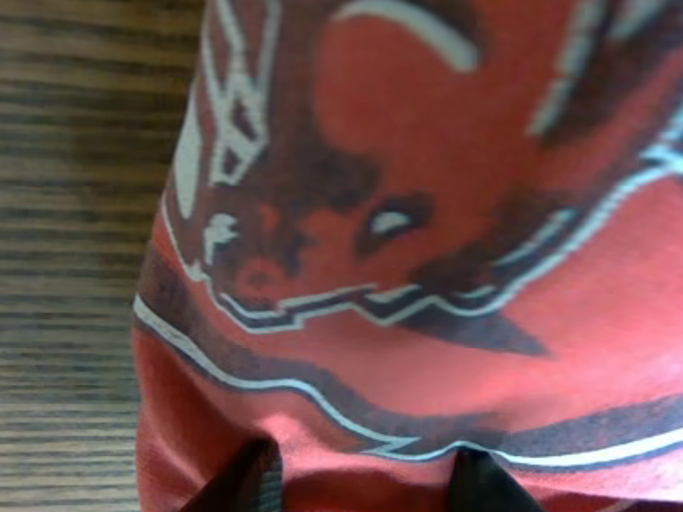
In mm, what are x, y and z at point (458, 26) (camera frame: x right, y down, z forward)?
(14, -27, 65)

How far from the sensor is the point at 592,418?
0.09 metres

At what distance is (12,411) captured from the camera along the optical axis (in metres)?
0.09

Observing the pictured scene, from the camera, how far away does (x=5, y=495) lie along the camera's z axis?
0.330 feet

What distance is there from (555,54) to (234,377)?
0.207ft

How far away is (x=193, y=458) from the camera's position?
0.289 ft

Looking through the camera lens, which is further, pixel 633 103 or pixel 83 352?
pixel 83 352

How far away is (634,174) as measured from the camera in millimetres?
72

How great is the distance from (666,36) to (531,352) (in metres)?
0.05

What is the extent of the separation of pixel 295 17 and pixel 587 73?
3.6cm

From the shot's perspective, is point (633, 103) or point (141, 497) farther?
point (141, 497)

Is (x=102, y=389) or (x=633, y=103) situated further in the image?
(x=102, y=389)

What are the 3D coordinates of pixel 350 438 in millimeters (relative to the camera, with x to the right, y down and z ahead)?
(2, 29, 87)

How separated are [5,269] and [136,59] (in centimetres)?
3.7

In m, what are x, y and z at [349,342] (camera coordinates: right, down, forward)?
(0.001, 0.013, 0.081)

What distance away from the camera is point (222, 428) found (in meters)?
0.09

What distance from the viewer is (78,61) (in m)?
0.07

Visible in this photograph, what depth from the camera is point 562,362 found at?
8.3cm

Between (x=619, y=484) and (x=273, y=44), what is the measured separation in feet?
0.31

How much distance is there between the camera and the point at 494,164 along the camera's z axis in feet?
0.24
